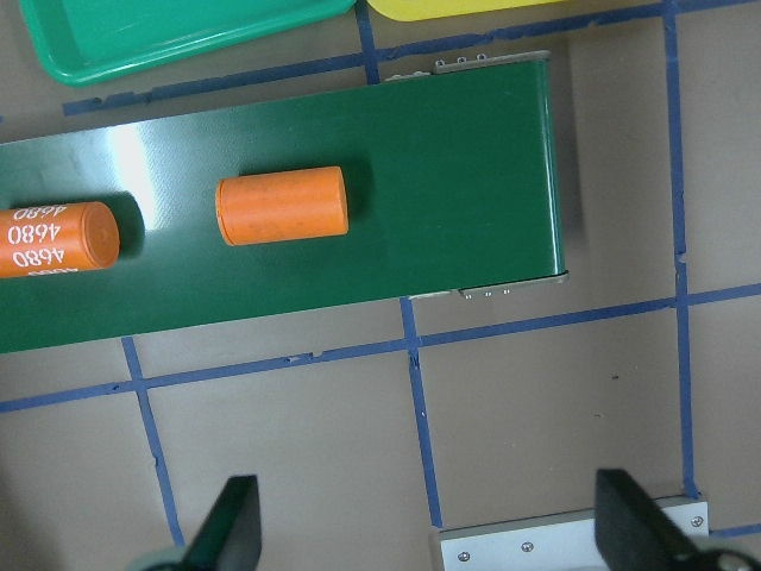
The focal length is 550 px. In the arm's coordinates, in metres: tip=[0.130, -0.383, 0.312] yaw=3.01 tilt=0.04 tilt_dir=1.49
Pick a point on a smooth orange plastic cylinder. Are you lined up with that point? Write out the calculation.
Smooth orange plastic cylinder: at (294, 205)
Spot straight below the gripper: (396, 297)
Offset right in the image ≈ -0.068 m
Offset up in the image ≈ 0.081 m
Image right, in the arm's axes = (cos(yaw), sin(yaw)) = (cos(3.01), sin(3.01)) = (-0.991, 0.131)
Image up, in the arm's axes = (-sin(yaw), cos(yaw)) = (-0.131, -0.991)
Move = offset right × image right + offset up × image up = -0.068 × (-0.991, 0.131) + 0.081 × (-0.131, -0.991) = (0.057, -0.089) m
Goal = tip + move = (0.130, -0.383) + (0.057, -0.089) = (0.187, -0.472) m
Distance to move = √(0.057² + (-0.089)²) = 0.106 m
Lined up (within 0.02 m)? 0.106 ≥ 0.02, so no
